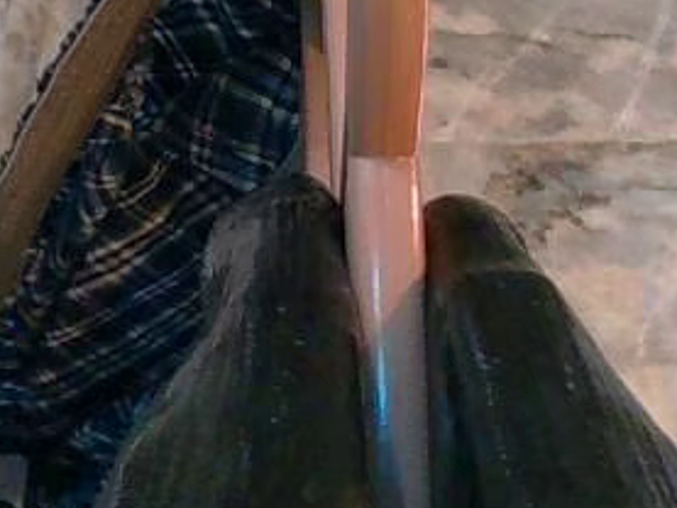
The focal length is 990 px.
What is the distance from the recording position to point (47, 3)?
3.408 feet

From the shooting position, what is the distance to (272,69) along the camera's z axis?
0.489ft

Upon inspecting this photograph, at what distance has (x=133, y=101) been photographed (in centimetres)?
15.7

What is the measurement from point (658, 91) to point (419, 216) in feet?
4.582

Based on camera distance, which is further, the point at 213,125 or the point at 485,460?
the point at 213,125

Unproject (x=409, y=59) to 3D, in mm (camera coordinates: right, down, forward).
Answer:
(6, -16, 82)

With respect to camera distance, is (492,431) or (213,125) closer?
(492,431)

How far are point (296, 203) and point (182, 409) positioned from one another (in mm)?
25

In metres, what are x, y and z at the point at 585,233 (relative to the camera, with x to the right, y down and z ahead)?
(0.289, -0.025, 1.191)

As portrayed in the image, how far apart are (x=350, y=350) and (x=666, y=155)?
133.6 centimetres

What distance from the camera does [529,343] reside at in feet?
0.227

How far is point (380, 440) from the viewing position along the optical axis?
0.235ft

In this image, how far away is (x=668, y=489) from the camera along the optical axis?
6.3 centimetres

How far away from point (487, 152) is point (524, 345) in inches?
44.95

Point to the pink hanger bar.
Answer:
[384,10]

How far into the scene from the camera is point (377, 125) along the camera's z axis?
8.3 cm

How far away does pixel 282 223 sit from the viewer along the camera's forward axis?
8.1 cm

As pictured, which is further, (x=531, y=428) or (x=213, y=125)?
(x=213, y=125)
